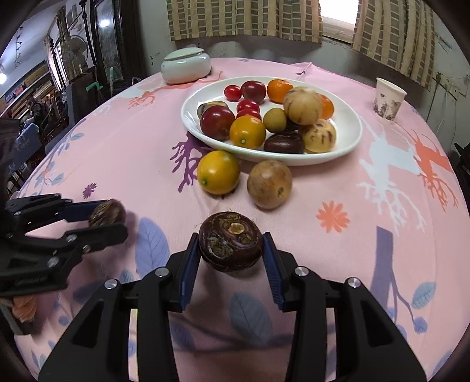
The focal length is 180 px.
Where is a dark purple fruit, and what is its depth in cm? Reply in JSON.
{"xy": [231, 240], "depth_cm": 10.3}
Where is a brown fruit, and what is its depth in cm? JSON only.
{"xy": [270, 179], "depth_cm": 13.8}
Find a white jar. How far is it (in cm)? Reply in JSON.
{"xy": [186, 64], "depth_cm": 35.3}
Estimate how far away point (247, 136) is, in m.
0.166
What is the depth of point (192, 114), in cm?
22.9
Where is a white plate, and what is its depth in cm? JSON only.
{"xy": [348, 125], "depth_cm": 20.8}
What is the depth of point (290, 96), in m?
0.154
